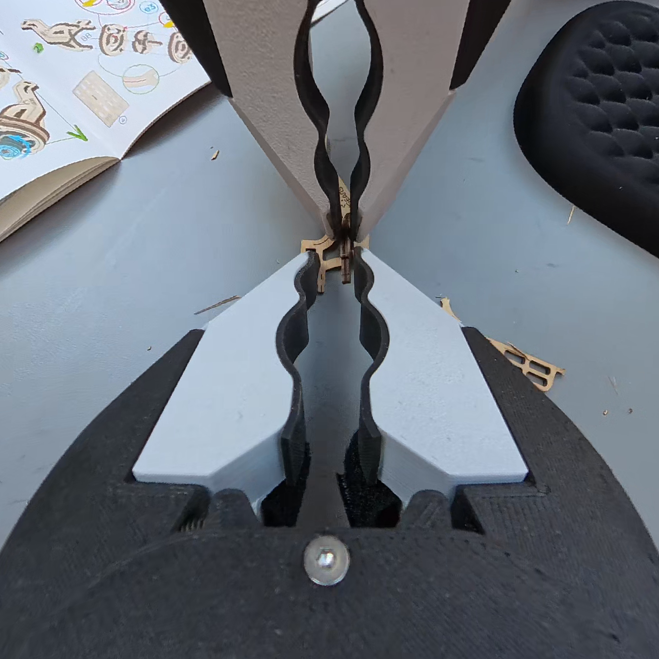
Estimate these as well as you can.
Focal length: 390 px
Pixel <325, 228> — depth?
Its depth is about 13.9 centimeters.
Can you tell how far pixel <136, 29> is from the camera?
The depth is 16.4 centimeters.
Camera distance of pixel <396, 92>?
9.6 centimeters, roughly.
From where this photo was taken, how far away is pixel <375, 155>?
Estimated at 11.0 centimeters.
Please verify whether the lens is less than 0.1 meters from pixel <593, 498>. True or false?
true
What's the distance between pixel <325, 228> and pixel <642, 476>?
I'd say 16.1 centimeters.
